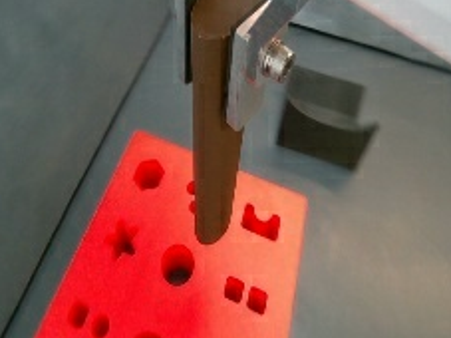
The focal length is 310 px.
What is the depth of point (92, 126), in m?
0.46
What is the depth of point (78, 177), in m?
0.43
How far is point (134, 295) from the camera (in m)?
0.32
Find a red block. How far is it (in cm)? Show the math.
Position in the image: (142, 311)
Edges: (77, 252), (286, 335)
Size in the image = sqrt((286 - 77)**2 + (335 - 252)**2) = 225 px
Actual size ~ 22.6 cm
Distance = focal length * actual size / size in the image = 310 * 22.6 / 225 = 31.1 cm
